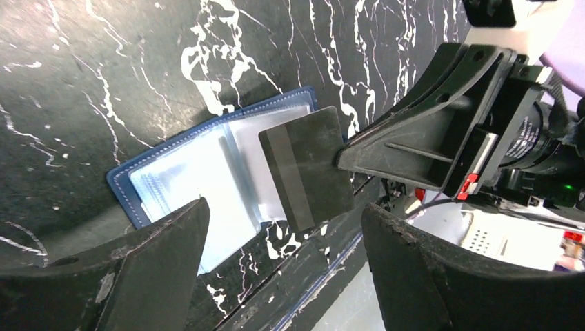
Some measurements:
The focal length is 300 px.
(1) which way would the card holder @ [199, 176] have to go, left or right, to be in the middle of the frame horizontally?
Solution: right
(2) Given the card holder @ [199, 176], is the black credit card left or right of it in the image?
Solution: right
